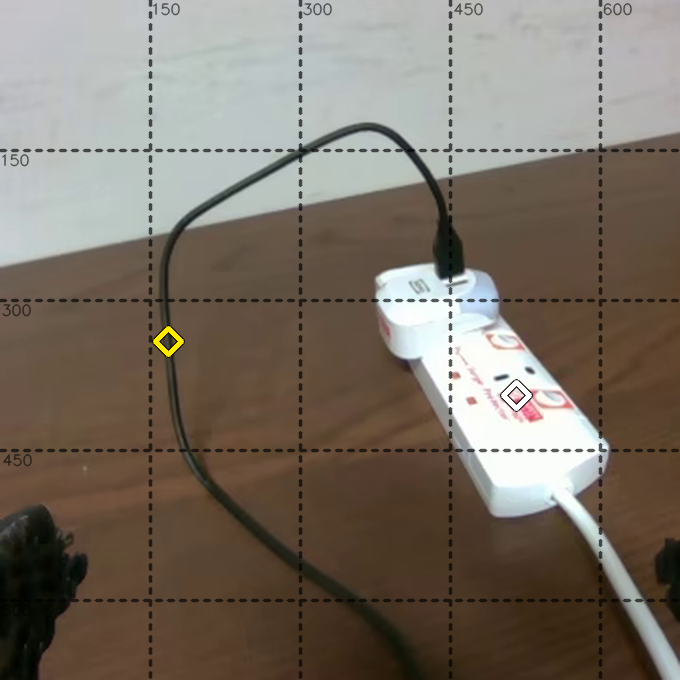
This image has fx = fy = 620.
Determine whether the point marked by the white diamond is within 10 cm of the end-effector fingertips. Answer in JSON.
{"value": false}
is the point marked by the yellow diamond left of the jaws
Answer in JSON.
{"value": true}
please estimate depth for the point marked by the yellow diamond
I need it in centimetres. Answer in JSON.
{"value_cm": 41.9}
